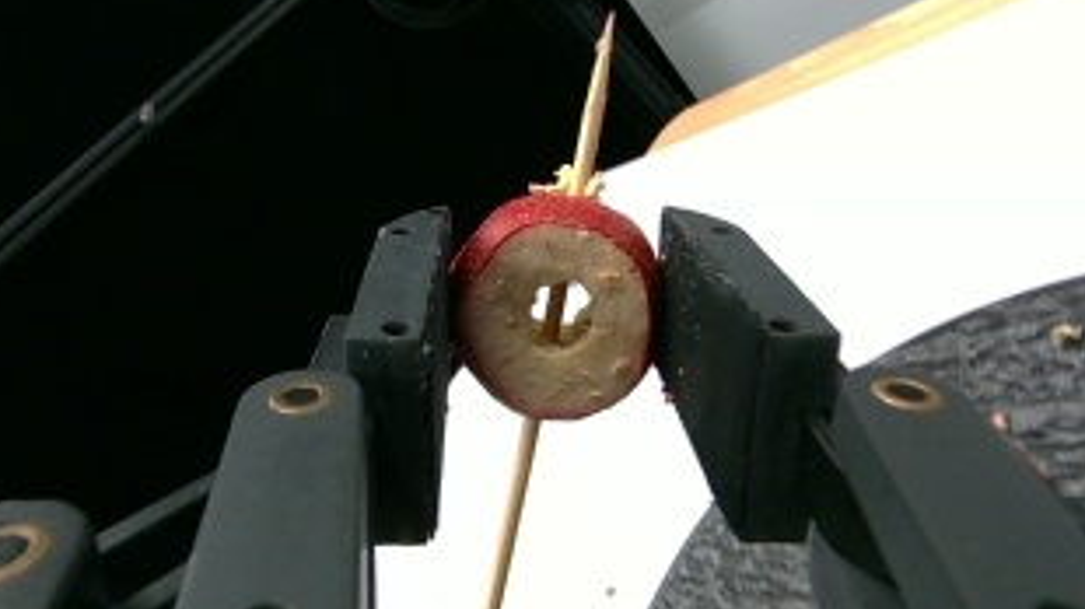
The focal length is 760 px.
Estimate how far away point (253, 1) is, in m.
1.28
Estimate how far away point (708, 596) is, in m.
0.20
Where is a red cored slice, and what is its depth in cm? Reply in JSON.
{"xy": [547, 239], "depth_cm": 9.8}
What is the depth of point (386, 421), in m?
0.07
